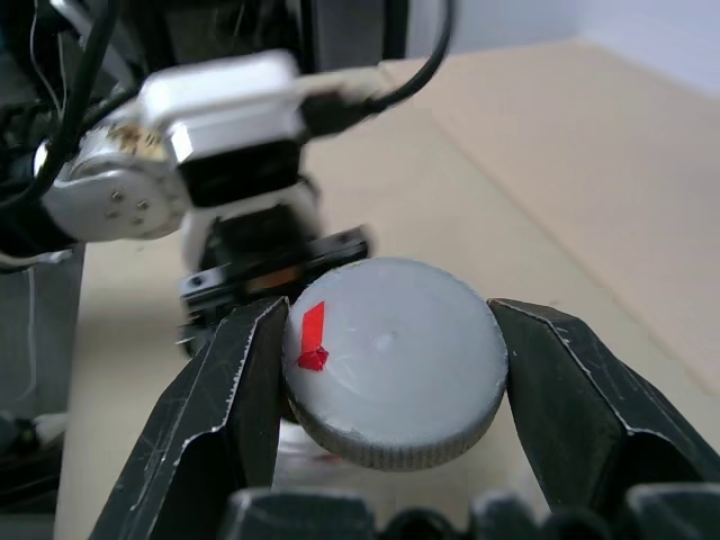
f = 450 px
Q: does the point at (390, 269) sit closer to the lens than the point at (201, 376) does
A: no
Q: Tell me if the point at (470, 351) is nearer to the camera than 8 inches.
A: yes
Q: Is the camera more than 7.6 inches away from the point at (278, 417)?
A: no
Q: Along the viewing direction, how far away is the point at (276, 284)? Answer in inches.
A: 6.9 inches
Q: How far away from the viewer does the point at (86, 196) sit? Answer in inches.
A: 8.4 inches
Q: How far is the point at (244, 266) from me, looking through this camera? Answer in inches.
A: 6.8 inches
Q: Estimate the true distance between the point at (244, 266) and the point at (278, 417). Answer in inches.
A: 3.8 inches
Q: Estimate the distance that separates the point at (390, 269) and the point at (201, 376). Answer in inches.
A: 2.1 inches
